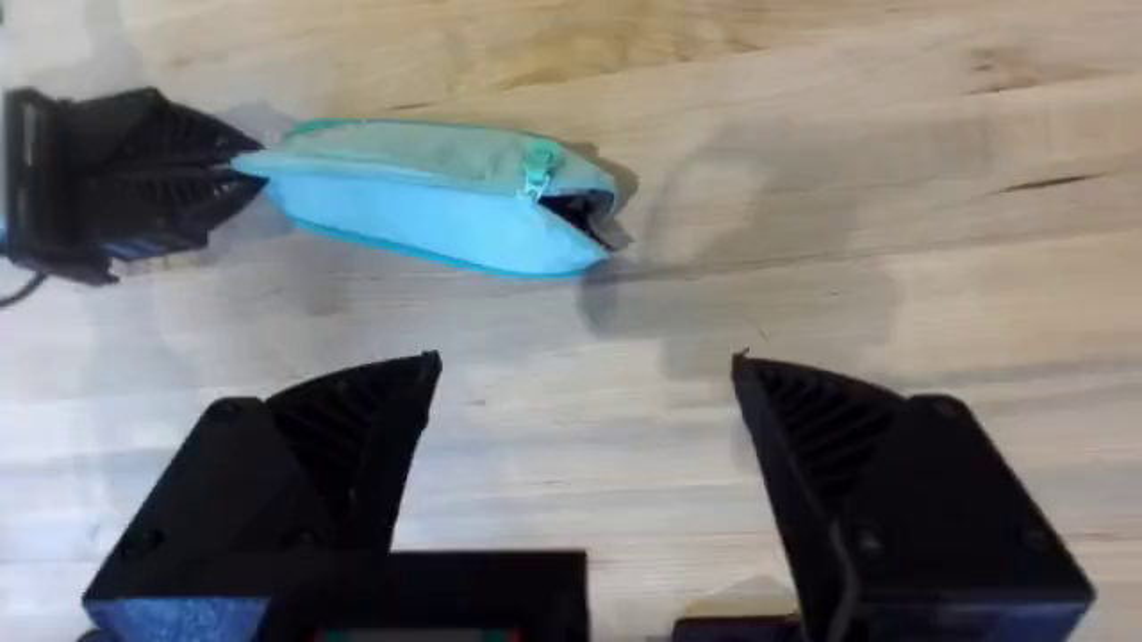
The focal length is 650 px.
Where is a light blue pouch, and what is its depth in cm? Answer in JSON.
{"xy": [473, 197], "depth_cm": 35.5}
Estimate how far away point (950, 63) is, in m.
0.39
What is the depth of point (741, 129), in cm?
41.8
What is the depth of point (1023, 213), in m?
0.40
